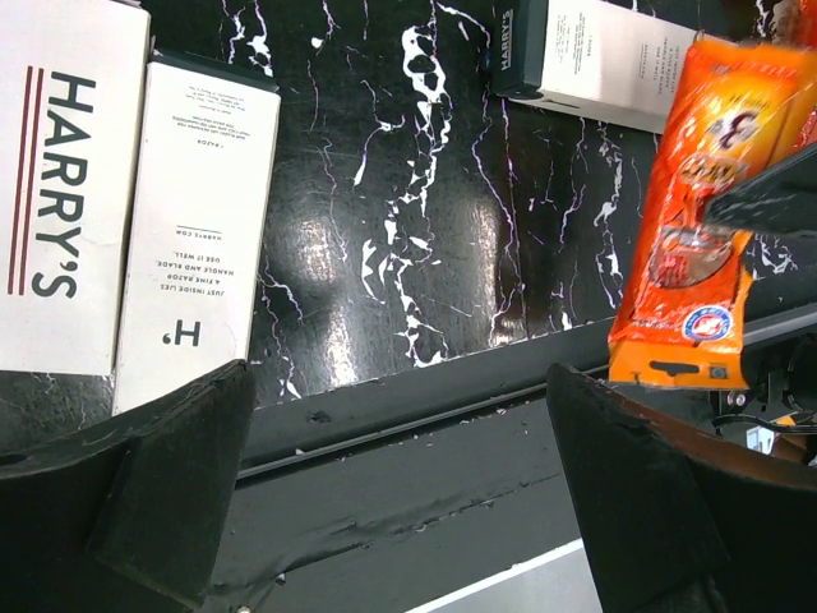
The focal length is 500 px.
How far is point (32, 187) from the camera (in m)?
0.21
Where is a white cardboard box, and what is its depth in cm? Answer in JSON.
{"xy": [211, 127], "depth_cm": 22.8}
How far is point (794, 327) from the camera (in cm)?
43.0
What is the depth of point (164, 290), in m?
0.23
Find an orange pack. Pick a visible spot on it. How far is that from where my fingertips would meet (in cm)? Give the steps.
Where the fingertips would meet: at (403, 376), depth: about 14.9 cm
Orange pack: at (744, 98), depth: about 24.2 cm
Forward = object depth - fingertip depth = 24.2 - 14.9 = 9.3 cm
Right of the fingertips: about 16.6 cm
Down from the fingertips: about -12.4 cm
Straight-line distance = sqrt(forward^2 + right^2 + down^2) = sqrt(9.3^2 + 16.6^2 + (-12.4)^2) = 22.7 cm
